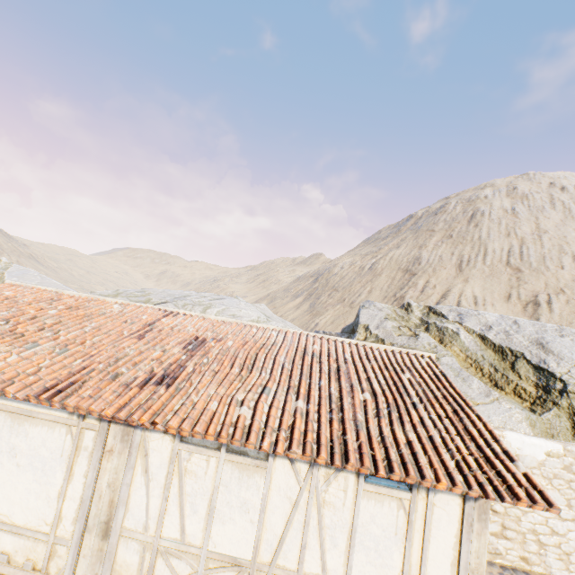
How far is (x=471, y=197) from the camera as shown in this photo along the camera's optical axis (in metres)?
63.0

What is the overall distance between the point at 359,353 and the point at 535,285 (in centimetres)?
3890

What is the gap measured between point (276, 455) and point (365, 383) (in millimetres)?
2179

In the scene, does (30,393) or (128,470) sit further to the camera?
(128,470)

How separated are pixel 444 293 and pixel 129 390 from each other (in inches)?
1573

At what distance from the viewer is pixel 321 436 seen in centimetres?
400

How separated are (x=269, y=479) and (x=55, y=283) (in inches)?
1033

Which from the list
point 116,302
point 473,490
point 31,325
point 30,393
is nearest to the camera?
point 473,490

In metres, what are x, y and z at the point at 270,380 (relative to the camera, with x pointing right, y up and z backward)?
(-0.30, -1.69, -5.22)

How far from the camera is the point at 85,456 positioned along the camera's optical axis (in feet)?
15.7

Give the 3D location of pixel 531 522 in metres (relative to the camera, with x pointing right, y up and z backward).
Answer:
(5.86, -5.64, -6.91)

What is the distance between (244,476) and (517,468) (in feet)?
12.9

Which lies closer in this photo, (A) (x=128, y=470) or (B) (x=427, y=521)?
(B) (x=427, y=521)

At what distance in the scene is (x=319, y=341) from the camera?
24.4 ft

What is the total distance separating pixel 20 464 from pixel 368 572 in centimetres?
588

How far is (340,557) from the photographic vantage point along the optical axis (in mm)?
4305

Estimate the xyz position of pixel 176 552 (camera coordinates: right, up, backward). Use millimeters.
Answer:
(-1720, -4102, -4457)

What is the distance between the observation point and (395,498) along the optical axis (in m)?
4.36

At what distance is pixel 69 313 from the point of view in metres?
6.96

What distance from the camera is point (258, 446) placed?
377cm

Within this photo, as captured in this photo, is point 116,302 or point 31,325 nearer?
point 31,325

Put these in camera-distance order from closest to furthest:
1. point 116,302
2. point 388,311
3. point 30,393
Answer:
point 30,393, point 116,302, point 388,311

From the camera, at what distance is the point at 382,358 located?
693 centimetres
